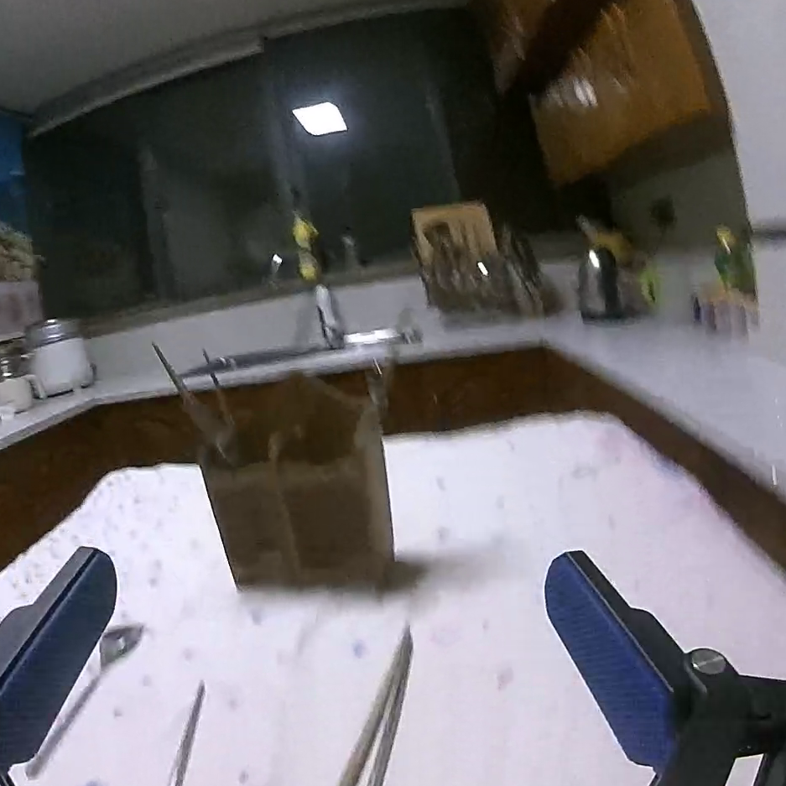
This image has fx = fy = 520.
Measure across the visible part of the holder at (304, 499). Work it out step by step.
Actual size ~ 18.3 cm
Opposite edges: (285, 379), (303, 586)
Size in pixels = sqrt((303 - 285)**2 + (586 - 379)**2) = 208 px
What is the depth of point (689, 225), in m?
1.19
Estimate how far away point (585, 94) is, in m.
1.16
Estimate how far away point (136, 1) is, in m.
1.41
